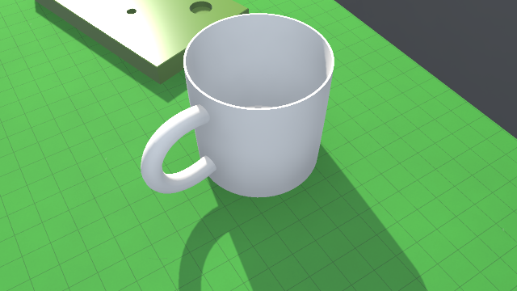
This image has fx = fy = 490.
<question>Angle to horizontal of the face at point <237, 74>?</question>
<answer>88 deg</answer>
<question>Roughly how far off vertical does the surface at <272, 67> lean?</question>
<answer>1 deg</answer>
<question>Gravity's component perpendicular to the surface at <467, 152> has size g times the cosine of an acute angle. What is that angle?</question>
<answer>0 deg</answer>
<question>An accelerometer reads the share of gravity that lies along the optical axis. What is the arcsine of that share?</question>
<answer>49 deg</answer>
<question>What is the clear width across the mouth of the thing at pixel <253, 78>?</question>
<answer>7 cm</answer>
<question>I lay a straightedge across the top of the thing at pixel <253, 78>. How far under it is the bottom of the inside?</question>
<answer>7 cm</answer>
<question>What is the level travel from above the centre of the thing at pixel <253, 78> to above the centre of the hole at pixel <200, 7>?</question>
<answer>13 cm</answer>
